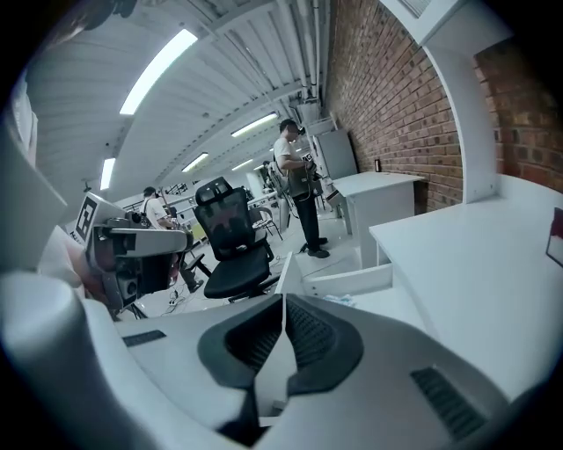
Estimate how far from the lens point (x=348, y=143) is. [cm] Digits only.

187

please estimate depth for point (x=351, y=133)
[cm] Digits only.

177

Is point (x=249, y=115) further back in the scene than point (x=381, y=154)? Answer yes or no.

yes

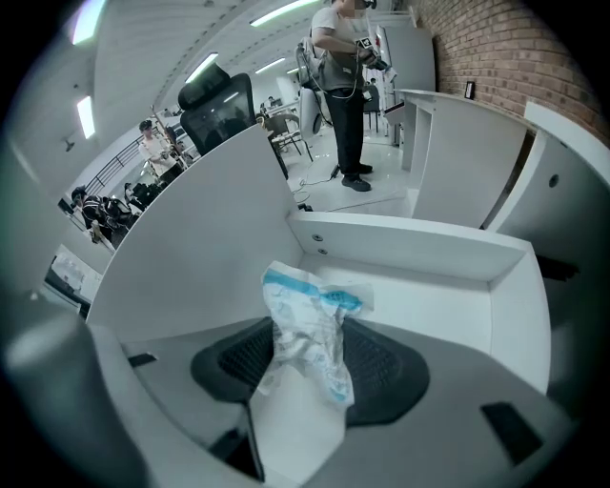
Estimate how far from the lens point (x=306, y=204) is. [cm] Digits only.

125

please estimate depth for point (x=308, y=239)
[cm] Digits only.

20

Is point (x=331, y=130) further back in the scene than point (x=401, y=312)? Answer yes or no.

yes

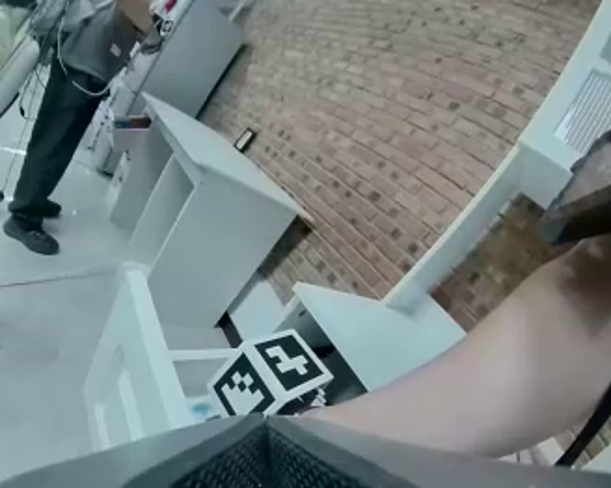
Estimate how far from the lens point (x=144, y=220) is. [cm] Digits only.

111

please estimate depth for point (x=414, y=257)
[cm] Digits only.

99

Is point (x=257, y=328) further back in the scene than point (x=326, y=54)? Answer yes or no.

no

